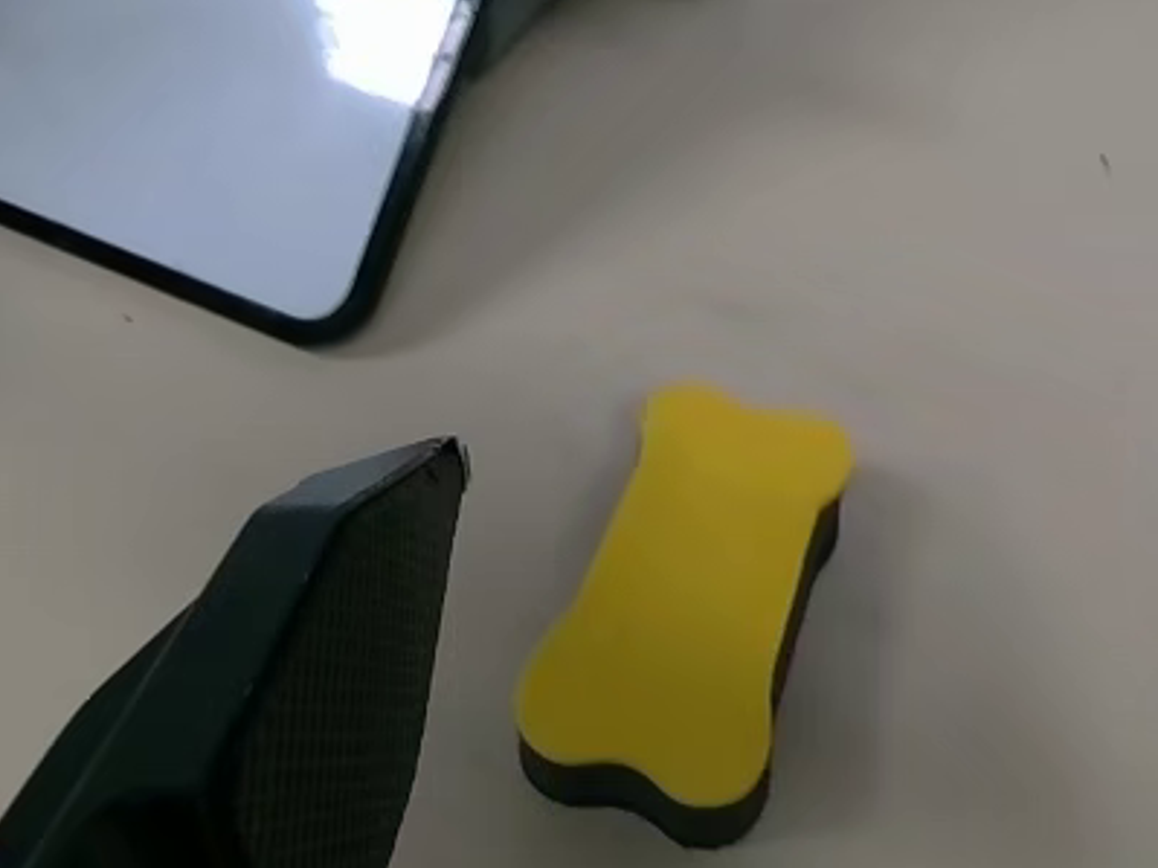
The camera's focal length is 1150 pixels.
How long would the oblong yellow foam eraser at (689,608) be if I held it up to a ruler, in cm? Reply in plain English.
The actual length of the oblong yellow foam eraser at (689,608) is close to 6.7 cm.
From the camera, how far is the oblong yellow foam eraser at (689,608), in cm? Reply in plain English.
The z-distance from the camera to the oblong yellow foam eraser at (689,608) is 16.9 cm.
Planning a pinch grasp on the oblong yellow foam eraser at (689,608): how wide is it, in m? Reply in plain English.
Side to side, the width of the oblong yellow foam eraser at (689,608) is about 0.032 m.
